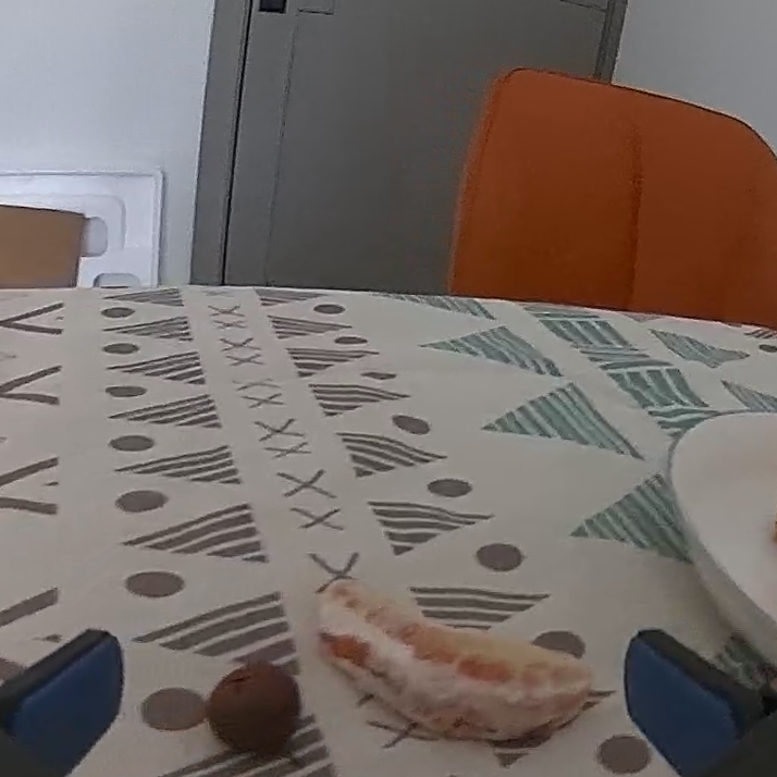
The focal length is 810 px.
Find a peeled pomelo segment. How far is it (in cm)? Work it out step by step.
Pixel: (453, 668)
Edges: (315, 631), (572, 720)
Apparent size = √((572 - 315)² + (720 - 631)²) = 272 px
Actual size ≈ 8.1 cm
Depth = focal length · actual size / apparent size = 810 · 8.1 / 272 = 24.1 cm
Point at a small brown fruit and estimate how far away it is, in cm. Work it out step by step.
Pixel: (254, 706)
Edges: (218, 683), (293, 733)
Apparent size = √((293 - 218)² + (733 - 683)²) = 90 px
Actual size ≈ 2.4 cm
Depth = focal length · actual size / apparent size = 810 · 2.4 / 90 = 21.6 cm
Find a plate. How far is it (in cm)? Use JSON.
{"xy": [747, 461], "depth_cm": 33.7}
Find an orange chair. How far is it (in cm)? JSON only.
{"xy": [638, 211], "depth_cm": 82.8}
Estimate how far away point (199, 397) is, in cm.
36.9
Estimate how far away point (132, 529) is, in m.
0.276
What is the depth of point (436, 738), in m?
0.220
